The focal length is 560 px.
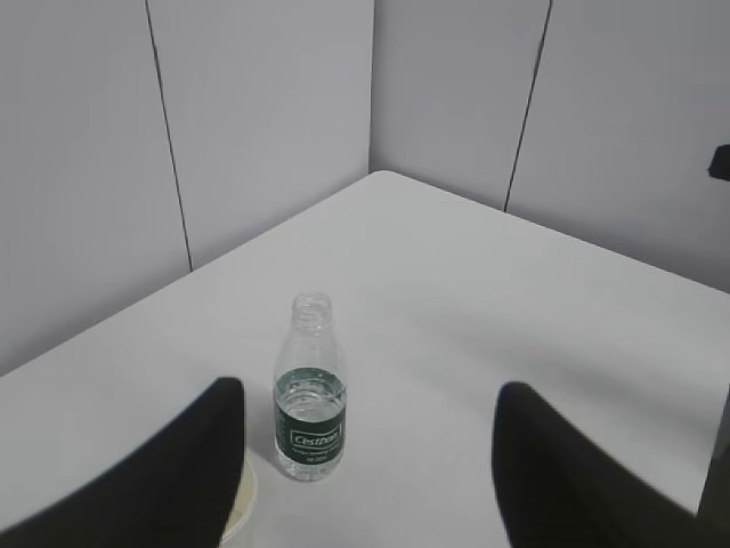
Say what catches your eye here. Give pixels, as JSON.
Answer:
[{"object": "cup", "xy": [241, 502]}]

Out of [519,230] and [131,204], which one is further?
[519,230]

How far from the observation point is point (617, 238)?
85.5 centimetres

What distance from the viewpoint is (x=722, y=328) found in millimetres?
686

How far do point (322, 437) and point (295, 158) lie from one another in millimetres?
514

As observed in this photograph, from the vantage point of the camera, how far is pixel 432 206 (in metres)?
0.931

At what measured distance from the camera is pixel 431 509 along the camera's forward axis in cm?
46.8

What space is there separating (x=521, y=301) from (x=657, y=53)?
0.360 metres

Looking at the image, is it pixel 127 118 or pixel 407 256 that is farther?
pixel 407 256

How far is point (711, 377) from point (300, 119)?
62.6 cm

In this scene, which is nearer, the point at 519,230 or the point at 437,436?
the point at 437,436

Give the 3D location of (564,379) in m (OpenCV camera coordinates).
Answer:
(0.213, 0.133, 0.602)

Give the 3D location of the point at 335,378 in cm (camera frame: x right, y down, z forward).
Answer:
(-2.3, 9.7, 44.2)

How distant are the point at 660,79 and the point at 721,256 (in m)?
0.258

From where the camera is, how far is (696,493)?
0.492m

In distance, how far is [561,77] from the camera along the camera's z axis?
2.628 ft

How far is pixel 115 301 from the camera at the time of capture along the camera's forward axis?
0.682 m

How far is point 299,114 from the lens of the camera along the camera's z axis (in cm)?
84.1
